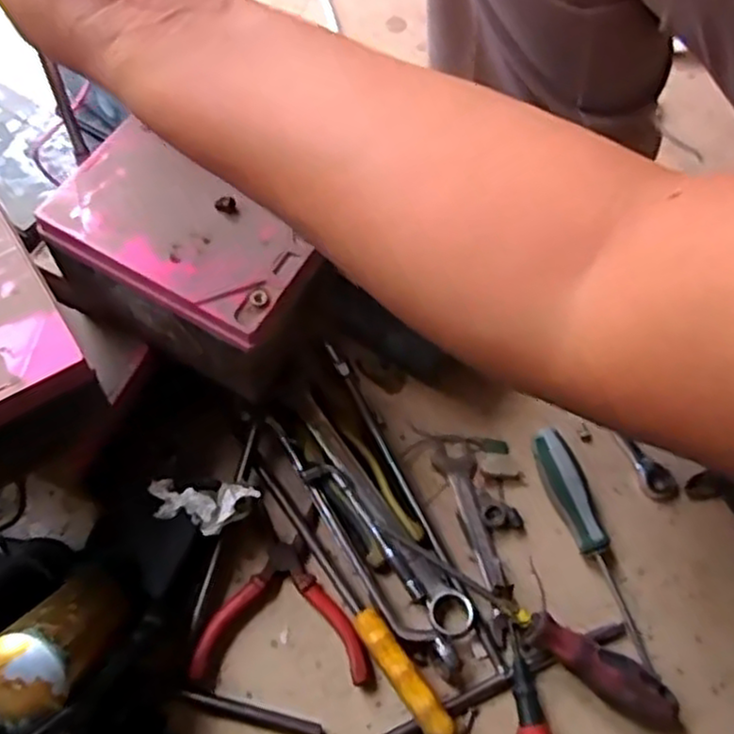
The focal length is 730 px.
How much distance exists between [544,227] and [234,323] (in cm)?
21.8

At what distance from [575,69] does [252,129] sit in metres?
0.268

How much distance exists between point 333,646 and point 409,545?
0.086 m

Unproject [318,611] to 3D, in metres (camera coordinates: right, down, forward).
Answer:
(-0.033, 0.167, 0.503)

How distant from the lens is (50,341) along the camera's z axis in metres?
0.376

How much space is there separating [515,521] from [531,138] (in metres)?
0.363

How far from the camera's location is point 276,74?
255 mm

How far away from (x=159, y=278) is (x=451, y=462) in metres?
0.270

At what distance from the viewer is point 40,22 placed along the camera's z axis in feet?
0.916

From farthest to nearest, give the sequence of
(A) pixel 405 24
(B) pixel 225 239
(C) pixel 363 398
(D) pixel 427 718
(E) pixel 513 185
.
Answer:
(A) pixel 405 24 > (C) pixel 363 398 > (D) pixel 427 718 > (B) pixel 225 239 > (E) pixel 513 185

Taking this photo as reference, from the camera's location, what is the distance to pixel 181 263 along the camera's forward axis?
0.399 m

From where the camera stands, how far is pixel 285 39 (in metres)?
0.263

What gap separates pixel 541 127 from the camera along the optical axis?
237mm

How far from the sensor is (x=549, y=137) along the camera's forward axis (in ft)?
0.766

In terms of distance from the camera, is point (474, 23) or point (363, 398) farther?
point (363, 398)

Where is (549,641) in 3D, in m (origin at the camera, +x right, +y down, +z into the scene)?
(0.120, 0.180, 0.489)

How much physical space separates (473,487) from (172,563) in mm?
224

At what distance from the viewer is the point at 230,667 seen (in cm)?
49.3

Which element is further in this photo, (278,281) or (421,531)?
(421,531)

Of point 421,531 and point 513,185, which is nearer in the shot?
point 513,185

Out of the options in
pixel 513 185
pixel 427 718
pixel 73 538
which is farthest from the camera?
pixel 73 538

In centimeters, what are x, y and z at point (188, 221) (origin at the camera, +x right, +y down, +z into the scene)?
(-10.1, -8.3, 41.1)

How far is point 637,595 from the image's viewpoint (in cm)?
52.7
